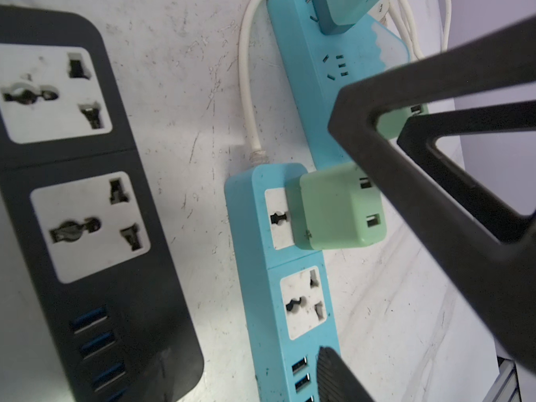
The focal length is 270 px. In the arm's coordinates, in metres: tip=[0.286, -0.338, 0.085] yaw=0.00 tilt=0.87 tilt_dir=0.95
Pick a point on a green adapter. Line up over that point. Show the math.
Green adapter: pixel (333, 196)
Going straight down, the gripper lands at: (202, 343)
Gap right in the image ≈ 0.053 m
Gap up in the image ≈ 0.066 m
Image right, in the arm's axes = (cos(yaw), sin(yaw)) = (cos(0.00), sin(0.00)) = (1.000, 0.000)
Image up, in the arm's axes = (-sin(yaw), cos(yaw)) = (0.000, 1.000)
Move = gap right × image right + gap up × image up = 0.053 × (1.000, 0.000) + 0.066 × (0.000, 1.000) = (0.053, 0.066) m
New position = tip + move = (0.286, -0.338) + (0.053, 0.066) = (0.339, -0.272) m
Distance to move = √(0.053² + 0.066²) = 0.085 m
Lined up already (within 0.02 m)? 0.085 ≥ 0.02, so no
